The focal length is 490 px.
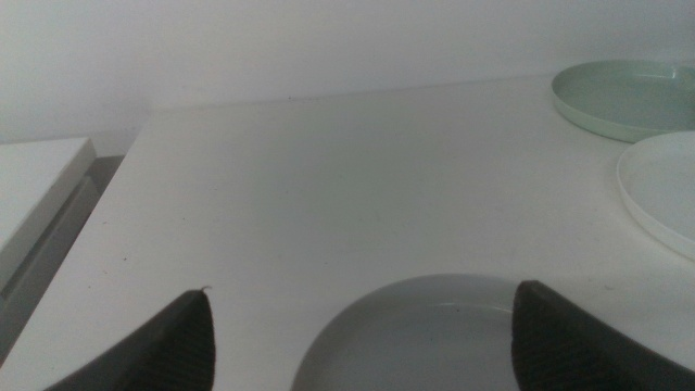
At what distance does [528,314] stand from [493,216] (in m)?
0.289

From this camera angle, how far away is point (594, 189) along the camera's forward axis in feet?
1.328

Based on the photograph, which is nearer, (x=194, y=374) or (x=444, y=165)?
(x=194, y=374)

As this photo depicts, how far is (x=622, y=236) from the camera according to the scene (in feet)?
1.166

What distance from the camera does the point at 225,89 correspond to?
1.953ft

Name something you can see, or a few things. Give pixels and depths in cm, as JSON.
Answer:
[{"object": "grey bowl", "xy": [418, 337], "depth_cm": 29.5}, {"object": "green bowl", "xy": [629, 97], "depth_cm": 53.9}]

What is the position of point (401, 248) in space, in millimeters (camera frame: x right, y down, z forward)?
(36, 37, 364)

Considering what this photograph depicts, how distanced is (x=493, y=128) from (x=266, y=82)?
0.893 feet

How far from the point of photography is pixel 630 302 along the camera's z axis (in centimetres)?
30.6

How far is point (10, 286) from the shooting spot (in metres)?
0.403

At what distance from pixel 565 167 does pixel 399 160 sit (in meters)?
0.147

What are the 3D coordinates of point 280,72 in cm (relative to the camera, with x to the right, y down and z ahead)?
(-8.6, -15.0, 58.7)

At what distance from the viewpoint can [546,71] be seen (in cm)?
61.4

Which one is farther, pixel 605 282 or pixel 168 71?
pixel 168 71

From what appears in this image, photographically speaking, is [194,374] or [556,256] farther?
[556,256]

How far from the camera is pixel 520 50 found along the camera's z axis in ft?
1.956

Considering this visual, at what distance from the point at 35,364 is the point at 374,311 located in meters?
0.211

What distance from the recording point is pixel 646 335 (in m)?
0.285
